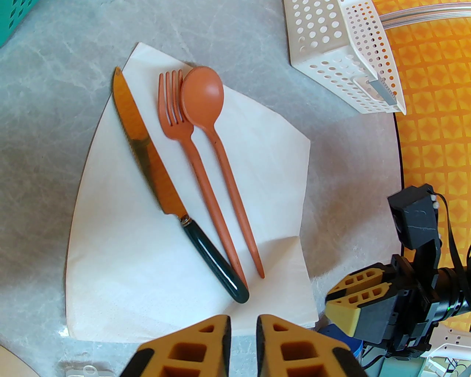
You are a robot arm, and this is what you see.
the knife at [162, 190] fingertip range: 8.7 cm
